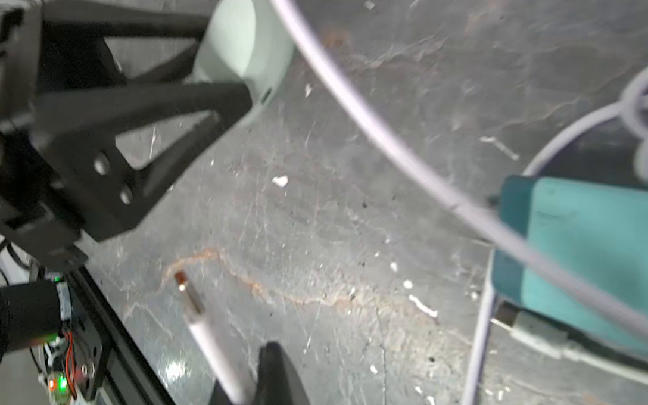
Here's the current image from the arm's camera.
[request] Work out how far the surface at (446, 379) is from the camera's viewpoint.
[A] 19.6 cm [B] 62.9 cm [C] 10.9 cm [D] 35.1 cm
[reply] A
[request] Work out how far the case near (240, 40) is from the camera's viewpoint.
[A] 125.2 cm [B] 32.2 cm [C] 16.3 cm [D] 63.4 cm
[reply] C
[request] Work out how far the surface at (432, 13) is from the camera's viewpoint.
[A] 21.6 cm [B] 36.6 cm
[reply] A
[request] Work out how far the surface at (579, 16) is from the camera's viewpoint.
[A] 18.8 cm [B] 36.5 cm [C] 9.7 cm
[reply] A
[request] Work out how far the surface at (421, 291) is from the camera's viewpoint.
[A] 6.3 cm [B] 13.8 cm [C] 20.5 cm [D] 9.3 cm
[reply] C
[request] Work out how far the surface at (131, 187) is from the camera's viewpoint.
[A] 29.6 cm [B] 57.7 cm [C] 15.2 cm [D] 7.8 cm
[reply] C
